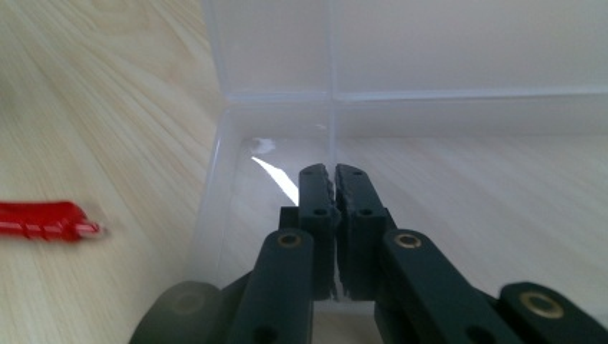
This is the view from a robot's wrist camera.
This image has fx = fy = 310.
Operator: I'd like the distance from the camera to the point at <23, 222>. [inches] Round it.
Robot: 5 in
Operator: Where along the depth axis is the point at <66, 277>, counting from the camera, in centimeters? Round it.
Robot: 12 cm
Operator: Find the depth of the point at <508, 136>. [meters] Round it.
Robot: 0.11 m
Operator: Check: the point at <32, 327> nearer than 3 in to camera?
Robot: no
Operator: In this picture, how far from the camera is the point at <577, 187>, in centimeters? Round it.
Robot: 11 cm
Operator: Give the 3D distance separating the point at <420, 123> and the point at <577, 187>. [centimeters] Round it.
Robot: 6 cm
